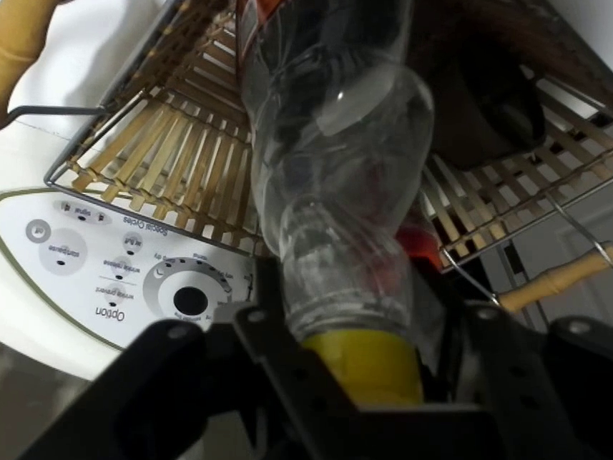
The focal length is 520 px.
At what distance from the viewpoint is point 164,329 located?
0.114 m

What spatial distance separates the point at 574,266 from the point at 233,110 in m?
0.306

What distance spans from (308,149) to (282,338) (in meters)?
0.087

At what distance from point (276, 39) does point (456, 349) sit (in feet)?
0.490

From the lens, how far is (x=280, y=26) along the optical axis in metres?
0.224

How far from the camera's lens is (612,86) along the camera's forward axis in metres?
0.324

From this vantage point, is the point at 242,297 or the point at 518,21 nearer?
the point at 518,21

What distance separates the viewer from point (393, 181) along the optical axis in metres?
0.181

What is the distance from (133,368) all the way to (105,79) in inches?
12.63

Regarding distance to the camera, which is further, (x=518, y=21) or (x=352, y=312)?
(x=518, y=21)

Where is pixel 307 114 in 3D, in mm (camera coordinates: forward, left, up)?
(191, 0, 42)

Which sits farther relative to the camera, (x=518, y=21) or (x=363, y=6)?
(x=518, y=21)

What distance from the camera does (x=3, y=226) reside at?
0.376m

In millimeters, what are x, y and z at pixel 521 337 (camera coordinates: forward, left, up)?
(122, -47, -24)

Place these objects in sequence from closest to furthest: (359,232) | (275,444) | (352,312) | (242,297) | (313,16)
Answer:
(275,444) → (352,312) → (359,232) → (313,16) → (242,297)

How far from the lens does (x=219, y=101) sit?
16.13 inches

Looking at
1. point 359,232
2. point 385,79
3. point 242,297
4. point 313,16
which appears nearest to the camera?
point 359,232

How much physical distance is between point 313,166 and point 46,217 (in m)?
0.299

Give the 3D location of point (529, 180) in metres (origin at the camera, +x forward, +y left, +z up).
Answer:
(0.447, -0.179, 0.040)

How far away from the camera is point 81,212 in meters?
0.413

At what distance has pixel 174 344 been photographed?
110mm

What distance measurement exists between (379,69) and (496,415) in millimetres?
136

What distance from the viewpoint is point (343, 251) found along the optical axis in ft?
0.518
